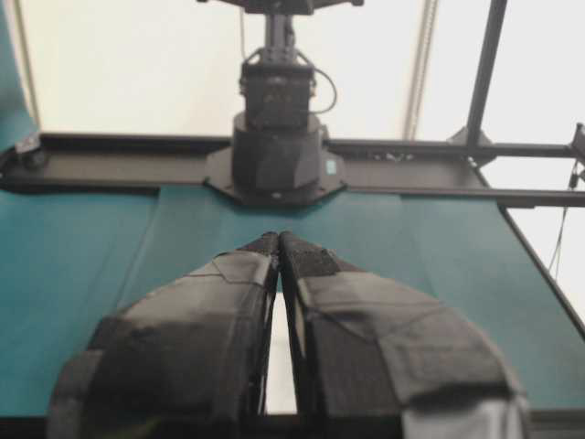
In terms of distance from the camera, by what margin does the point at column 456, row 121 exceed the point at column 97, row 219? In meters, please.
It's 0.62 meters deeper.

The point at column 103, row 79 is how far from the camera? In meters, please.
Somewhere near 1.31 meters.

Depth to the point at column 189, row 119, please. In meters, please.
1.34 meters.

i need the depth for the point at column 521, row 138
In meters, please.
1.31 meters.

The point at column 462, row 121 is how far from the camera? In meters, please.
It's 1.33 meters away.

